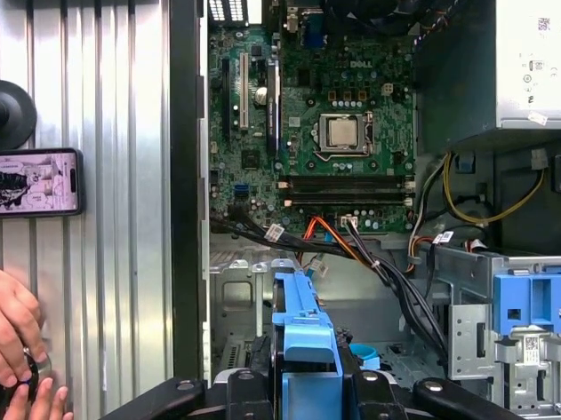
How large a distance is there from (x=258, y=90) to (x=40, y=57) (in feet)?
0.87

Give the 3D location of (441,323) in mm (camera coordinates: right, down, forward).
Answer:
(196, 139, 425)

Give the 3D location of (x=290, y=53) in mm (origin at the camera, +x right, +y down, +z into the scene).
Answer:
(12, -185, 417)

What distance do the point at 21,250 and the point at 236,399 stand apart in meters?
0.44

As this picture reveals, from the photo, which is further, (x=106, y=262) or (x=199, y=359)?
(x=106, y=262)

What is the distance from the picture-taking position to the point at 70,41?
0.42 metres

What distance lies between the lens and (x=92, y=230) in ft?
1.38

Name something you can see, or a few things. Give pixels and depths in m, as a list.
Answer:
- phone [35, 181]: 0.406 m

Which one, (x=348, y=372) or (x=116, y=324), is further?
(x=116, y=324)

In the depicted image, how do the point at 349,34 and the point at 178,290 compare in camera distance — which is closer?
the point at 178,290

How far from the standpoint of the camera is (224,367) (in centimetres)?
35.6

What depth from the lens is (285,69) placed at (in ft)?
1.36

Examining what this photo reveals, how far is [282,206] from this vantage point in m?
0.41

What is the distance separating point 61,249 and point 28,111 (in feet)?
0.55

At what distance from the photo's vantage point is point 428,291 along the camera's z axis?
34.7 cm

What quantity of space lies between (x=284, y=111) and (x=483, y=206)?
27.2 centimetres

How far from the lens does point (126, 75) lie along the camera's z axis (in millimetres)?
422

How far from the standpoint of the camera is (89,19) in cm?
42.1
